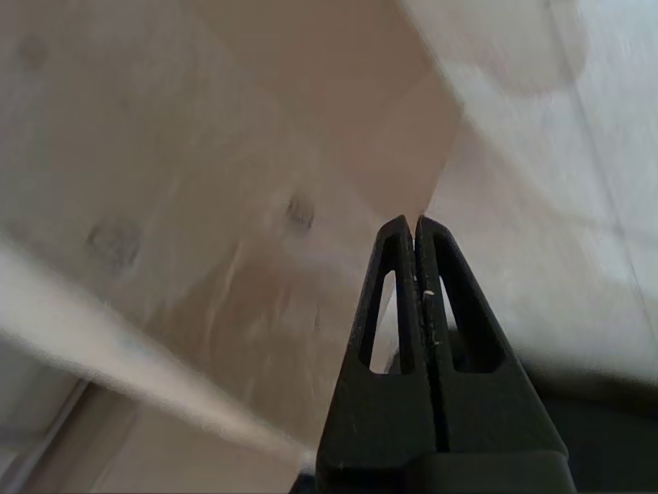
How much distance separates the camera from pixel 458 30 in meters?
0.211

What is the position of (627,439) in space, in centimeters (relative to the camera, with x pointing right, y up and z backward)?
(23.4, -15.2, -33.9)

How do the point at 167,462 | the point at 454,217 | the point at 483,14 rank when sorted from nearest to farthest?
the point at 483,14, the point at 454,217, the point at 167,462

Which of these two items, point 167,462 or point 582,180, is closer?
point 582,180

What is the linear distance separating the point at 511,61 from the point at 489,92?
0.022 metres

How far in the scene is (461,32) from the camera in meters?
0.211

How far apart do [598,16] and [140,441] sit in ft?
3.199

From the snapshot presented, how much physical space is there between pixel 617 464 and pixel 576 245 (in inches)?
7.00

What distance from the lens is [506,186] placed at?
280 mm

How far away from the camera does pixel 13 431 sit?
691mm

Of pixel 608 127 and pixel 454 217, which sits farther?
pixel 454 217

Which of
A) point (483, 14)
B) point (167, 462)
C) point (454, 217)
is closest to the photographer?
point (483, 14)

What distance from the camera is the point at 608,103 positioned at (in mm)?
209

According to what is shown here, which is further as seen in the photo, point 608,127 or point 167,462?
point 167,462

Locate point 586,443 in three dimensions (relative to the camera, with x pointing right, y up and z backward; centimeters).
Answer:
(20.5, -15.7, -34.8)

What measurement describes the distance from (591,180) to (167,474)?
0.946 meters

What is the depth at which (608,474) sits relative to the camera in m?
0.327

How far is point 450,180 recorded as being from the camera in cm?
29.8

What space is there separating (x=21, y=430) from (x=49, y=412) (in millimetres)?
59

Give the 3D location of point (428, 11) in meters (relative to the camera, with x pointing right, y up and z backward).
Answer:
(0.046, 0.108, -0.208)

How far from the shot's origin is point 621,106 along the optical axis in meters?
0.207

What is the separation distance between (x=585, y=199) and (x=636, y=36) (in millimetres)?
106

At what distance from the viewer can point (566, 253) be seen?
30.9 centimetres
